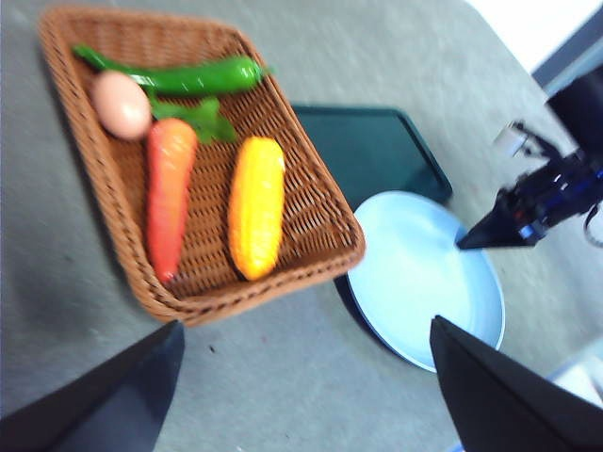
**How far should the jaws open to grab the carrot?**
31 mm

**I'd like to know which is nearer the camera: the carrot or the flat black tray.**
the carrot

**How far does the long green pepper lie from the point of view of this shot?**
402 mm

**camera to the pinkish round fruit distance pls**
346 mm

**The orange-yellow corn is how far from the camera?**
348 mm

